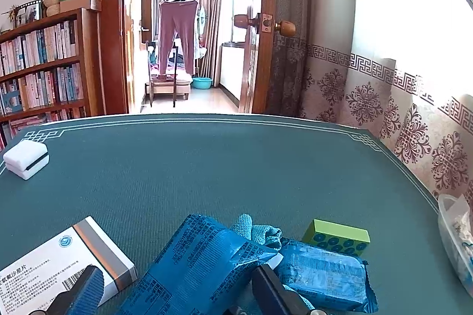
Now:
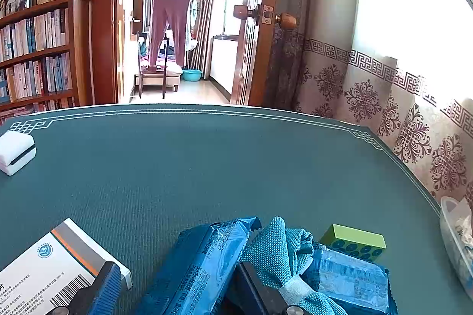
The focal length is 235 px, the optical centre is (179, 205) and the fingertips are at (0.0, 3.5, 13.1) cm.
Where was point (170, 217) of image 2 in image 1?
[177, 215]
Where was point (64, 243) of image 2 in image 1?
[82, 236]
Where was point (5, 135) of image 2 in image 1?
[20, 143]
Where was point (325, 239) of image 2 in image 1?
[307, 234]
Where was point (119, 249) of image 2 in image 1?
[128, 244]
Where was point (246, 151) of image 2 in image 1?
[244, 156]
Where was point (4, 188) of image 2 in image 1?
[20, 191]
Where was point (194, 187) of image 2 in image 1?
[196, 189]
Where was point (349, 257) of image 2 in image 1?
[322, 251]
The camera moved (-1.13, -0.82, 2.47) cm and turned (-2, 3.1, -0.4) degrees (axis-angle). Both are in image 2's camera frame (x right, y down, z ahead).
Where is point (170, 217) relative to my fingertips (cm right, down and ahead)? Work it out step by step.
In image 1: (177, 215)
Lens distortion: small
Corrected for the turn = (177, 215) rotated by (2, -3.1, 0.4) degrees = (164, 207)
Parallax in y = 207 - 217 = -10 px
Pixels from centre = 207 - 205 = 2 px
Depth = (focal length * move down - pixels from centre * move ahead) / parallax = (235 * (-0.82) - 2 * 2.47) / (-10) = (-192.7 - 4.94) / (-10) = -197.64 / (-10) = 19.8 cm
Right of the camera = (x - centre x) * depth / focal length = (170 - 179) * 19.8 / 235 = -0.8 cm
Down from the camera = (y - centre y) * depth / focal length = (217 - 205) * 19.8 / 235 = 1.0 cm
Offset = (right, down, depth) - fingertips = (-0.8, 1.0, 19.8) - (0.0, 3.5, 13.1) = (-0.8, -2.5, 6.7) cm
Would the fingertips close on that exact spot? no
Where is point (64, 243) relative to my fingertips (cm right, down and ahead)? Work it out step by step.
In image 1: (82, 236)
Lens distortion: too large to triangulate
Estimated depth ~ 13.7 cm
Right of the camera ~ -7.4 cm
Down from the camera ~ 2.5 cm
Offset = (right, down, depth) - fingertips = (-7.4, 2.5, 13.7) - (0.0, 3.5, 13.1) = (-7.4, -1.0, 0.6) cm
Would the fingertips close on that exact spot? no
